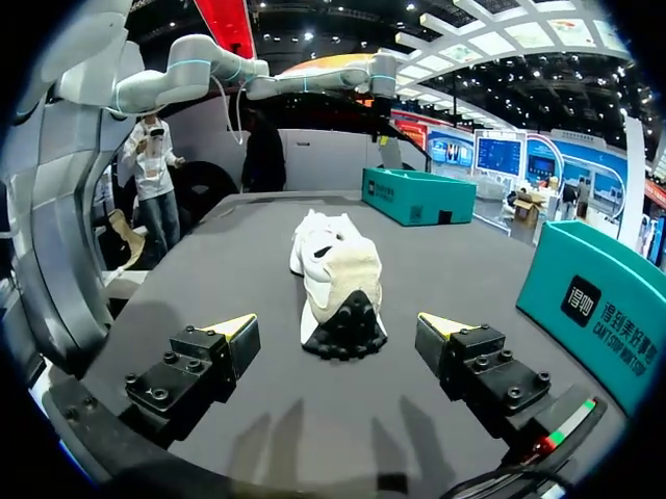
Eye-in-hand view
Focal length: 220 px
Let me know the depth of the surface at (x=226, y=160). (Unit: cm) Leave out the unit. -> 231.7
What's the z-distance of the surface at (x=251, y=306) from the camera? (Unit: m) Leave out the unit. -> 0.275
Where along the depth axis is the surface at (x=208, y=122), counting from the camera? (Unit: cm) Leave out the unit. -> 207.7
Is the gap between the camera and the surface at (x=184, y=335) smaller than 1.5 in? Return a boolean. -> false
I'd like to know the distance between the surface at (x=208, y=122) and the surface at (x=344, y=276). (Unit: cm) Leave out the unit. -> 287.2
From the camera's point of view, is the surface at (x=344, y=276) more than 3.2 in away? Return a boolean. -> true
